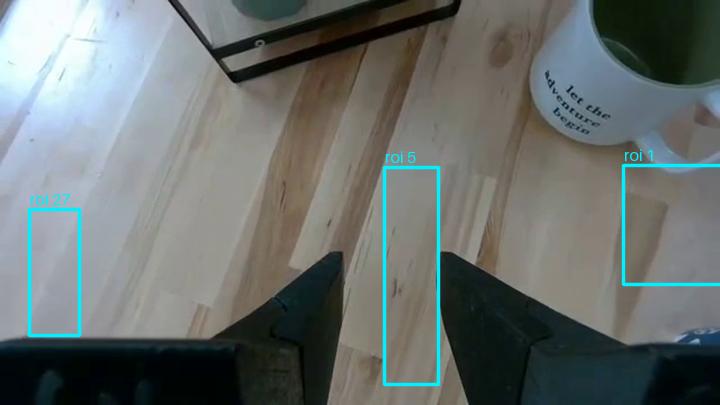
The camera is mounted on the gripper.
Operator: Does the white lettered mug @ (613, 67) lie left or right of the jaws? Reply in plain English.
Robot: The white lettered mug @ (613, 67) is positioned to the gripper's right.
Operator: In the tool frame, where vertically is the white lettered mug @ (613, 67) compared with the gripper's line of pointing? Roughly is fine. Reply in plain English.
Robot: In the end effector frame, the vertical misalignment between the approach axis and the white lettered mug @ (613, 67) is 59 millimeters up.
